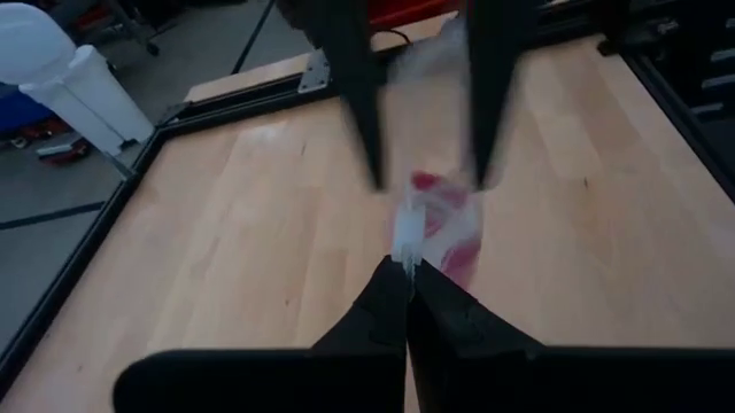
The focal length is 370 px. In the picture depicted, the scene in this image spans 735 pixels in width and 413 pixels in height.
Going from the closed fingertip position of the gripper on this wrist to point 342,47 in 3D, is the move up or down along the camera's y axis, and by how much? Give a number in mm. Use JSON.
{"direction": "up", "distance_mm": 60}

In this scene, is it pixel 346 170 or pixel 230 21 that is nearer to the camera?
pixel 346 170

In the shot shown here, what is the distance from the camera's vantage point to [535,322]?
28.9 cm

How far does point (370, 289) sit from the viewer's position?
0.265 feet

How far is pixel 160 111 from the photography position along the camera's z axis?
8.669ft

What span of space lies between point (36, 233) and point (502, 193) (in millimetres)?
2721

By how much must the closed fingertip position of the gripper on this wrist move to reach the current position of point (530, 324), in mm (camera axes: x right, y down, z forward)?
(115, 70, 180)

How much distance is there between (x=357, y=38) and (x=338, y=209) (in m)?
0.345

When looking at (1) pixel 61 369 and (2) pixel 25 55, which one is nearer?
(1) pixel 61 369

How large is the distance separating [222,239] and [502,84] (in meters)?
0.433

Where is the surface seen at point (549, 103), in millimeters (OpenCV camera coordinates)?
(214, -126, 440)

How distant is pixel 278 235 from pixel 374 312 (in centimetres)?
38.1

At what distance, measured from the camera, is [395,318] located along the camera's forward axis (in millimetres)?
68

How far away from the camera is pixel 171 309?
1.349 ft

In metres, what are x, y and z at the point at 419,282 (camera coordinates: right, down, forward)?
(0.011, 0.017, 0.085)

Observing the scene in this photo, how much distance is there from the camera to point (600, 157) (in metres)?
0.369

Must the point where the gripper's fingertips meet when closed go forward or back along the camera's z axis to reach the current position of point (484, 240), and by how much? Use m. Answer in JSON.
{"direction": "forward", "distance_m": 0.240}

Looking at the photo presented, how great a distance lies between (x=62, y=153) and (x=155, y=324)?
2.919 meters

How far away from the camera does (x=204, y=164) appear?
23.07 inches

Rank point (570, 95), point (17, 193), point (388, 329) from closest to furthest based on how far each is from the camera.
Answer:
point (388, 329), point (570, 95), point (17, 193)

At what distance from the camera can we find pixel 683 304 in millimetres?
267

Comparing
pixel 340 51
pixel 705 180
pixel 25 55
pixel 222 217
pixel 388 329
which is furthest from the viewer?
pixel 25 55

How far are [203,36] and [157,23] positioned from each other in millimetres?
892

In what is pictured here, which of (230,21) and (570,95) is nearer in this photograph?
(570,95)

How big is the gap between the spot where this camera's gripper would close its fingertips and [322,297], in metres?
0.268

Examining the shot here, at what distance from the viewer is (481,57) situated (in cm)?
9.2

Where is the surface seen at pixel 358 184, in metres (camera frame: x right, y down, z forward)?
(-0.013, -0.031, 0.451)
